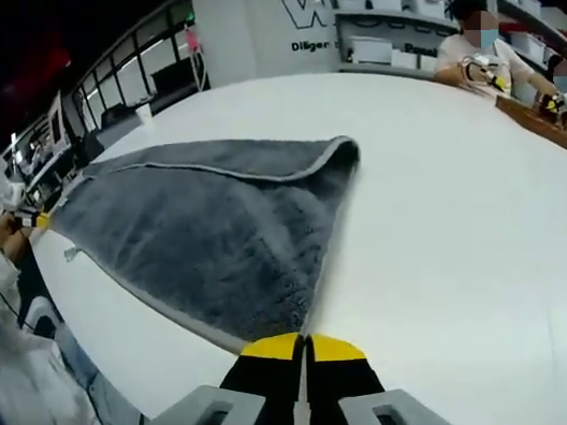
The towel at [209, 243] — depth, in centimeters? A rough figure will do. The camera is 19 centimeters from the towel at [209, 243].
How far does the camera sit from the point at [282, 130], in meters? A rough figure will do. Somewhere near 0.37 meters.
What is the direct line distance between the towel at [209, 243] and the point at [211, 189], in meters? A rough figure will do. Just about 0.09 meters.
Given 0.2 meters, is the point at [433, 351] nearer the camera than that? yes
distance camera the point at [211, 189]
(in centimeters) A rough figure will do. 26 centimeters.
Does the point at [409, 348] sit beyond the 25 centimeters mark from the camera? no
